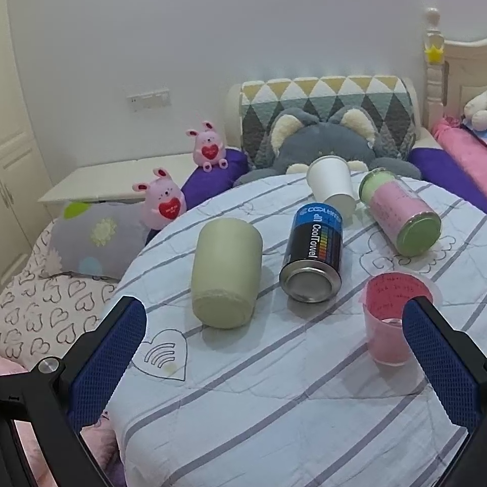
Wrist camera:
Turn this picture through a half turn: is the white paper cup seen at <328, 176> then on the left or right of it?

left

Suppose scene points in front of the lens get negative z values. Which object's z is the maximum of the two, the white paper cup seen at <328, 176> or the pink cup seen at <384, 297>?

the pink cup

